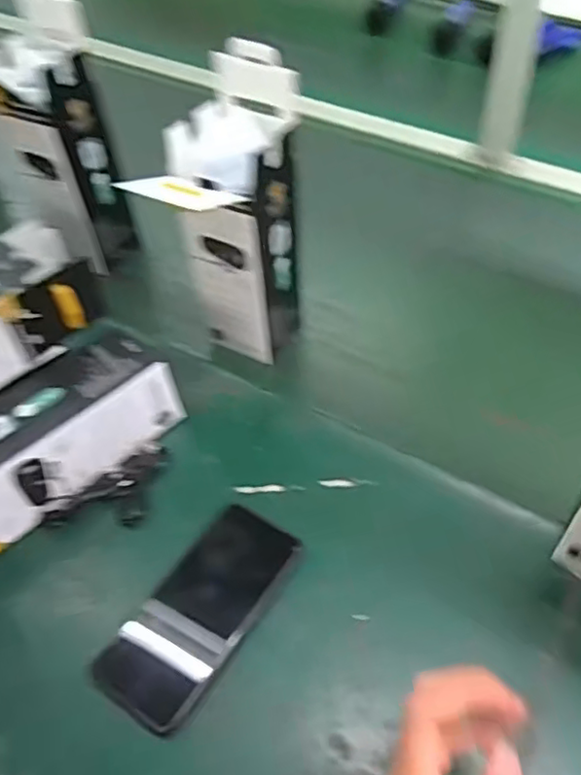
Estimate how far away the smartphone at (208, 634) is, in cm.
47.2
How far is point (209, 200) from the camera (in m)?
0.52
